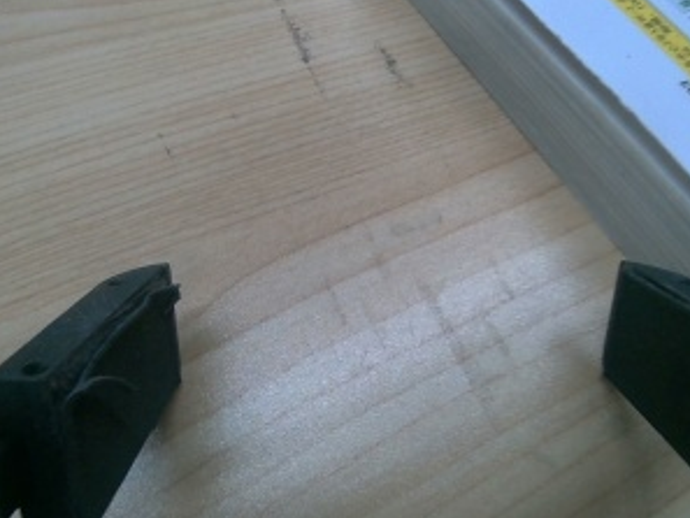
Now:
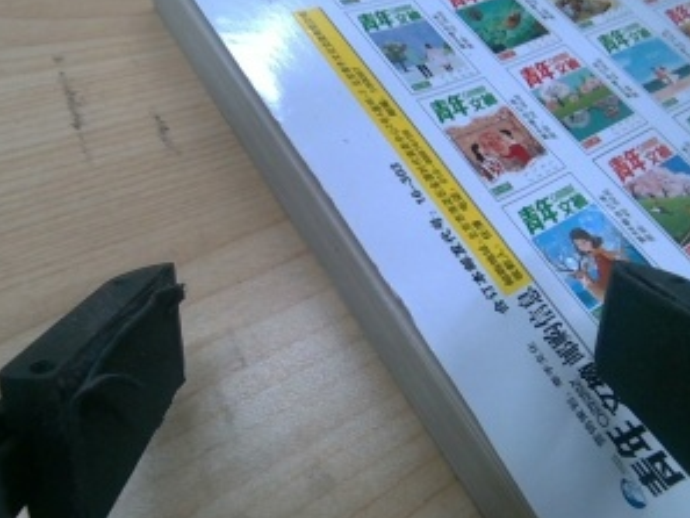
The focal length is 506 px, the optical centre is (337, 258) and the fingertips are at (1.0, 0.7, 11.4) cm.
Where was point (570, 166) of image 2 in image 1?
out of view
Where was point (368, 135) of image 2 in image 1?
[648, 52]
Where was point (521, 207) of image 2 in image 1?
out of view
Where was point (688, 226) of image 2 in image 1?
out of view
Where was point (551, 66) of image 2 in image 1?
out of view
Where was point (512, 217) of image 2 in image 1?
out of view
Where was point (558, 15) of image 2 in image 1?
out of view
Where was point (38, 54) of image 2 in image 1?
out of view
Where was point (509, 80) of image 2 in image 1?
out of view
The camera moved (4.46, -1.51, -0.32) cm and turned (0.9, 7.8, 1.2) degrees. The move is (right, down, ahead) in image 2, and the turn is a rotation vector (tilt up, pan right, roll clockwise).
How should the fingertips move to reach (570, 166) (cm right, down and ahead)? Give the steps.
In image 1: out of view, so can't triangulate
Depth ≈ 13.3 cm
Right of the camera = (x − centre x) × depth ÷ focal length = (570 − 337) × 13.3 ÷ 506 = 6.1 cm
Down from the camera = (y − centre y) × depth ÷ focal length = (166 − 258) × 13.3 ÷ 506 = -2.4 cm
From the fingertips = (right, down, depth) − fingertips = (6.1, -2.4, 13.3) − (1.0, 0.7, 11.4) = (5.1, -3.1, 1.9) cm
Would the fingertips close on that exact spot? no
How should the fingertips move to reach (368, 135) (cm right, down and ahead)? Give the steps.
In image 1: (648, 52)
Lens distortion: small
Corrected for the turn = (648, 52) rotated by (-0.9, -7.8, -1.2) degrees = (555, 70)
Disparity in x = 555 − 368 = 187 px
Pixels from centre = 555 − 337 = 218 px
Depth = (focal length × move right − pixels from centre × move ahead) ÷ disparity = (506 × 4.46 − 218 × (-0.32)) ÷ 187 = (2256.76 − (-69.76)) ÷ 187 = 2326.52 ÷ 187 = 12.4 cm
Right of the camera = (x − centre x) × depth ÷ focal length = (368 − 337) × 12.4 ÷ 506 = 0.8 cm
Down from the camera = (y − centre y) × depth ÷ focal length = (135 − 258) × 12.4 ÷ 506 = -3.0 cm
From the fingertips = (right, down, depth) − fingertips = (0.8, -3.0, 12.4) − (1.0, 0.7, 11.4) = (-0.2, -3.7, 1.0) cm
Would the fingertips close on that exact spot? no
